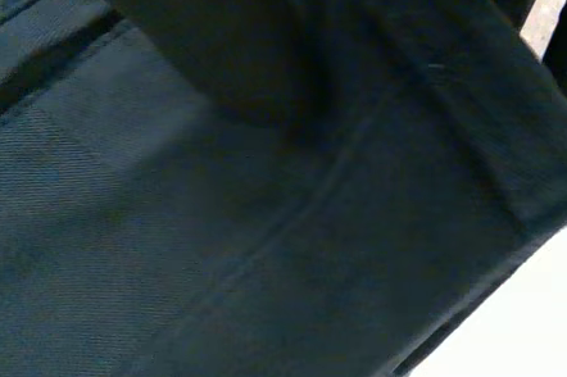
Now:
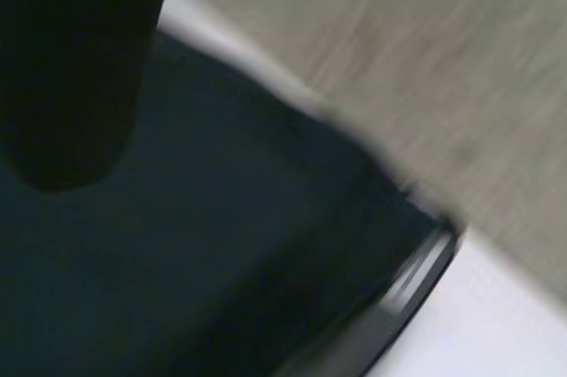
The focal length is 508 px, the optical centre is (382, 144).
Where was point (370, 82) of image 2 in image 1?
out of view
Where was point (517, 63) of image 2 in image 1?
out of view
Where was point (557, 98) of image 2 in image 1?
out of view
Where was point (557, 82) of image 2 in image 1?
out of view
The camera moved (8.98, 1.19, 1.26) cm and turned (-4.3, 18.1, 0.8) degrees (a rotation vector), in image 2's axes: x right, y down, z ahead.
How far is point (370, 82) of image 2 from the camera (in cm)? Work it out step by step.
Same point in image 1: out of view, so can't triangulate
Depth ≈ 64.2 cm
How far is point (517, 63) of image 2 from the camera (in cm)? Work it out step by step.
Same point in image 1: out of view, so can't triangulate
Depth ≈ 55.8 cm
